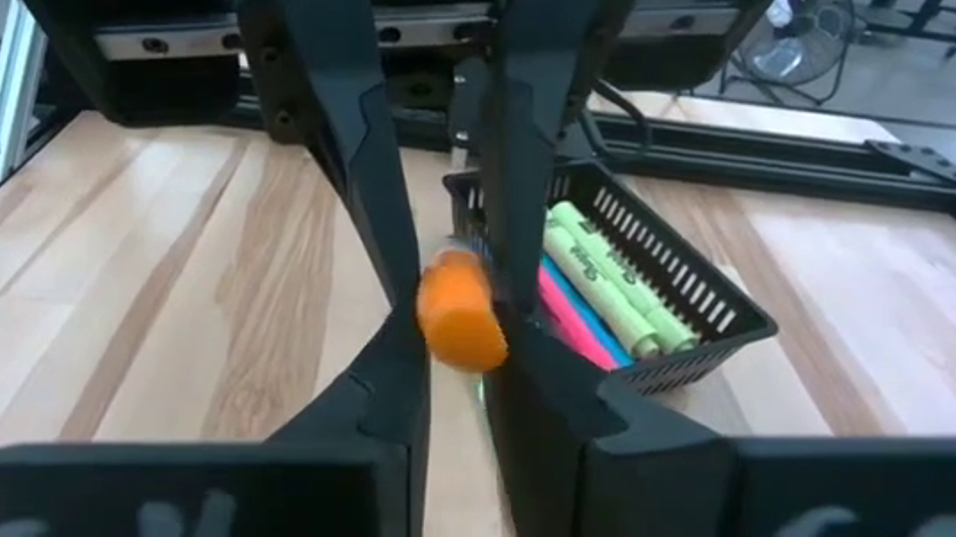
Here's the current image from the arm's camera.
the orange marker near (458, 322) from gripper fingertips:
2.7 centimeters
